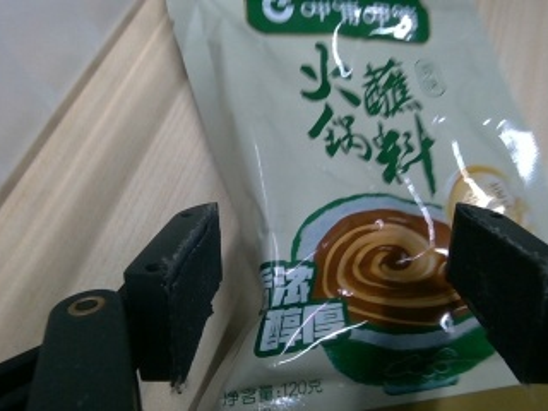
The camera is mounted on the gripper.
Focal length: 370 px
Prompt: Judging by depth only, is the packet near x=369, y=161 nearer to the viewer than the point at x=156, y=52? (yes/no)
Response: yes

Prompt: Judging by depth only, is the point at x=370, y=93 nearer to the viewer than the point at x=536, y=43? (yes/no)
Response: yes

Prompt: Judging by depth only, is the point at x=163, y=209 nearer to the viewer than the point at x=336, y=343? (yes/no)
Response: no

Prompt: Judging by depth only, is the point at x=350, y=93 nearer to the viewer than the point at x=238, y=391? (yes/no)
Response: no

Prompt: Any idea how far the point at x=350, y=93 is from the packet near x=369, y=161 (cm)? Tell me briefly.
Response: Looks like 2.7 cm.

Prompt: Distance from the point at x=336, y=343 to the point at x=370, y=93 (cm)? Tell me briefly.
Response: It's about 8.3 cm.

